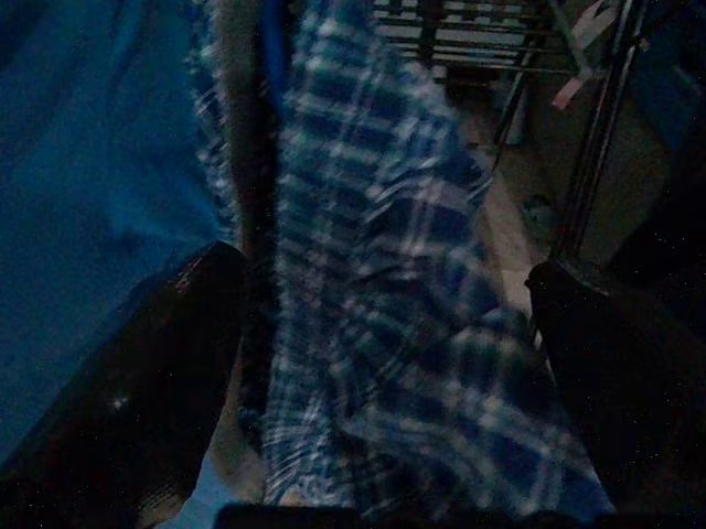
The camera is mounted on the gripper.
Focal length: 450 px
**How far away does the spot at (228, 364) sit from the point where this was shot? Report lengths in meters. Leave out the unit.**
0.095

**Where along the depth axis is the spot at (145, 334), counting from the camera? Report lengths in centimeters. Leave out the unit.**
6.7

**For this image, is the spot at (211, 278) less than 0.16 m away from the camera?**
yep

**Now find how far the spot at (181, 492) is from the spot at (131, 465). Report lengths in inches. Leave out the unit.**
0.6

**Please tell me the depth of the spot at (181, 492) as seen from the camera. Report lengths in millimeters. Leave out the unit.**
74

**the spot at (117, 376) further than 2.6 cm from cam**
yep

